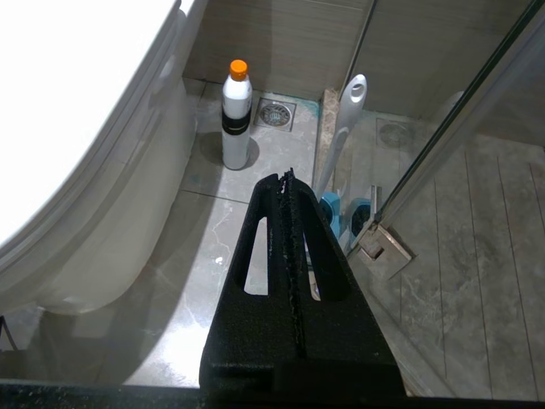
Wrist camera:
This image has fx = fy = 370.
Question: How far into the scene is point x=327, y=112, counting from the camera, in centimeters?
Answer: 91.5 cm

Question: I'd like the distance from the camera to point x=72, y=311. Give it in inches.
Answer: 25.7 in

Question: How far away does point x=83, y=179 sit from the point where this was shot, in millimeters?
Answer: 365 mm

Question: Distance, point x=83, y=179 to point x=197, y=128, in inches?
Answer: 22.5 in

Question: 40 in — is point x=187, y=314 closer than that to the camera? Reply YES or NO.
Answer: YES

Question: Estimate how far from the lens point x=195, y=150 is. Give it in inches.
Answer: 34.6 in

